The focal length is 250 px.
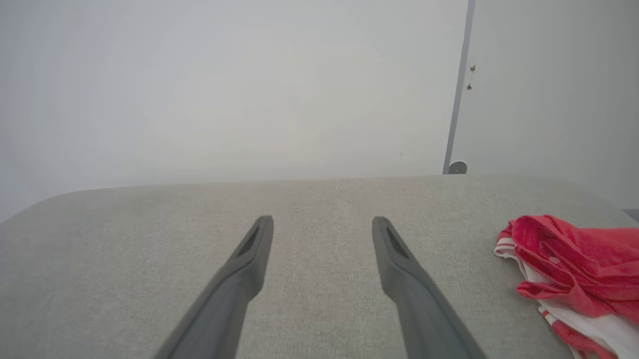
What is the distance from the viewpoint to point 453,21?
1.494ft

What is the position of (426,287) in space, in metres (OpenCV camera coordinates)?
(0.030, 0.030, 0.069)

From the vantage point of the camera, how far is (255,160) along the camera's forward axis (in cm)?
64.7

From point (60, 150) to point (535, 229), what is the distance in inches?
41.37

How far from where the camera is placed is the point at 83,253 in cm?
32.1

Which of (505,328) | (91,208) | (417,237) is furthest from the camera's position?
(91,208)

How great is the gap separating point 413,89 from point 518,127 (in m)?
0.270

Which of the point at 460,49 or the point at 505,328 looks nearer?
the point at 505,328

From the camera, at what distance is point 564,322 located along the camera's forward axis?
17.4cm

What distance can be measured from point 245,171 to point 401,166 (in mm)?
402

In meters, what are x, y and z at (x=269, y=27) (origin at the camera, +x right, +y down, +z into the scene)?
(-0.098, -0.298, 0.485)

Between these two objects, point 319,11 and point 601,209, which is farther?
point 319,11

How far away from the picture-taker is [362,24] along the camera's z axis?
464mm

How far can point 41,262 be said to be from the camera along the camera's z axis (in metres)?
0.319

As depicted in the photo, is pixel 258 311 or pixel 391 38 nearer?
pixel 258 311

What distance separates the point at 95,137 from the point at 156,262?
1.946 ft

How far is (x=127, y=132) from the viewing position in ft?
2.102

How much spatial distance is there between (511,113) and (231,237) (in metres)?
0.630

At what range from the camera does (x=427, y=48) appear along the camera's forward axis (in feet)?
1.574

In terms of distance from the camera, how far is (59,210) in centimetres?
45.7

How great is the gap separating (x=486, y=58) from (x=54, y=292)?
2.557ft

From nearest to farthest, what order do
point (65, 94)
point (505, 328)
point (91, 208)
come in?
point (505, 328) < point (91, 208) < point (65, 94)

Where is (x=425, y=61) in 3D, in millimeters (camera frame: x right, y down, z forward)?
(210, -235, 493)
